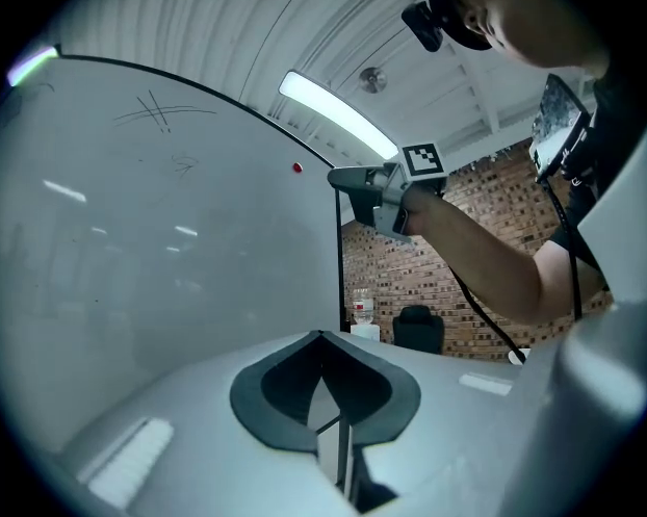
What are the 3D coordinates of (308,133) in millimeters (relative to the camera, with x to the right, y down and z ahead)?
(-163, -1382, 1463)

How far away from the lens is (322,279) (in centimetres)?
42.0

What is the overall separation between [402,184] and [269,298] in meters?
0.30

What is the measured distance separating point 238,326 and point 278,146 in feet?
1.50

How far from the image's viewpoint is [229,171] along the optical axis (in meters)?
0.27

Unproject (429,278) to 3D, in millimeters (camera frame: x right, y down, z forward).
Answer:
(1135, 215, 1509)

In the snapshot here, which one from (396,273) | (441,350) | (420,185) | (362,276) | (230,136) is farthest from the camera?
(362,276)

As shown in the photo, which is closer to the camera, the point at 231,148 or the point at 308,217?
the point at 231,148

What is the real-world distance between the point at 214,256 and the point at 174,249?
6.8cm

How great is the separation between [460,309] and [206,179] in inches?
75.90

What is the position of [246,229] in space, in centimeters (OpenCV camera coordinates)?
(-15.2, -5.7, 28.8)

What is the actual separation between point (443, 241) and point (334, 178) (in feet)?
0.68

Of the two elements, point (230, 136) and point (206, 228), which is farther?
point (230, 136)

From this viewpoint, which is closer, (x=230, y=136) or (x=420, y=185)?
(x=420, y=185)

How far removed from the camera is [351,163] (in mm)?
1854

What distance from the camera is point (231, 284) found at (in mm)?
252

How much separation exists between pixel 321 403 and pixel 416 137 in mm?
2356

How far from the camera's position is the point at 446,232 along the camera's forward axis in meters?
0.20

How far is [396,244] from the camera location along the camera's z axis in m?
1.88

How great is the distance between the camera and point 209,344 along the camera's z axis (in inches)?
7.99

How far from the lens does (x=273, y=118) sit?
48.41 inches

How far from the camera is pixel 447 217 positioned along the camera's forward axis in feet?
0.63

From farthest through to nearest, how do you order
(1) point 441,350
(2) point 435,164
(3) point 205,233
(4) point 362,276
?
1. (4) point 362,276
2. (1) point 441,350
3. (3) point 205,233
4. (2) point 435,164
